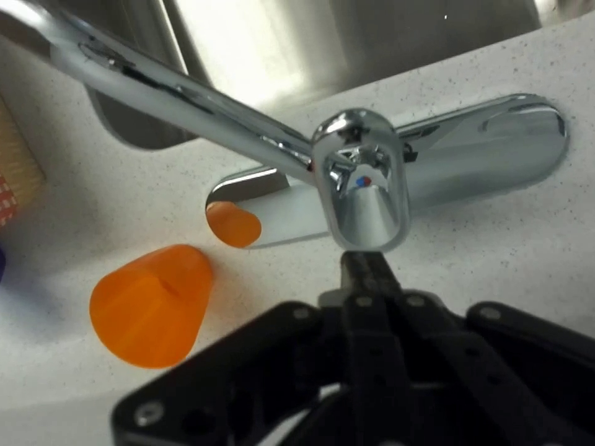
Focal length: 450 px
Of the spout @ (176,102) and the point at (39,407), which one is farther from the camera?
point at (39,407)
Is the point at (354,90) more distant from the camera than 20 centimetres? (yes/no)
yes
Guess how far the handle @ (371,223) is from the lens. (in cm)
23.0
